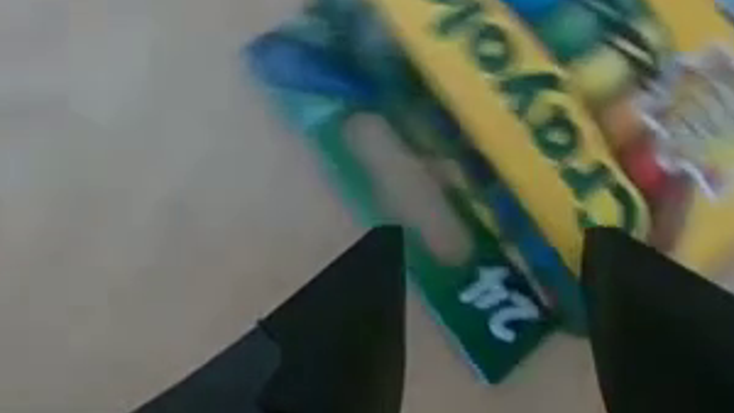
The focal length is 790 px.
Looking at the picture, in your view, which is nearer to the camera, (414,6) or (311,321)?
(311,321)

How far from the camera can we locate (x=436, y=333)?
0.141 m

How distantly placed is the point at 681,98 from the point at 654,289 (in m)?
0.052

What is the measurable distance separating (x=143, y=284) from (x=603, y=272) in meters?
0.080

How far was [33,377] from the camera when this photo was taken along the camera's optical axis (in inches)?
5.46

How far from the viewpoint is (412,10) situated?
122mm

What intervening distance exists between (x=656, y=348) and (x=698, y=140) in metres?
0.055

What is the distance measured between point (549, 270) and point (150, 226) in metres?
0.068

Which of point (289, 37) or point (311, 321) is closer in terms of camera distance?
point (311, 321)

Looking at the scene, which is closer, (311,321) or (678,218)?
(311,321)

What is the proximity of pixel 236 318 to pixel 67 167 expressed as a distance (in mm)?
39

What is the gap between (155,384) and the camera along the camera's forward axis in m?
0.139

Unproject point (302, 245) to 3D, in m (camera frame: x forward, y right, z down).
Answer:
(0.141, -0.011, 0.007)

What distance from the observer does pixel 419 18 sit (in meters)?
0.122

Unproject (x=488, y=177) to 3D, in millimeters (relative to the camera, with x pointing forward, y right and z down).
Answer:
(125, 19, -5)

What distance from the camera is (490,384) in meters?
0.141

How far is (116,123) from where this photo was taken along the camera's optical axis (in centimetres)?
14.0

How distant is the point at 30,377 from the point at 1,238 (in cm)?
2.4

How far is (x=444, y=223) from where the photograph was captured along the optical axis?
0.141 metres

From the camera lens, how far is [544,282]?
130 millimetres

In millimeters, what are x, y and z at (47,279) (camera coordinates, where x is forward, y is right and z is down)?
(139, -53, 12)
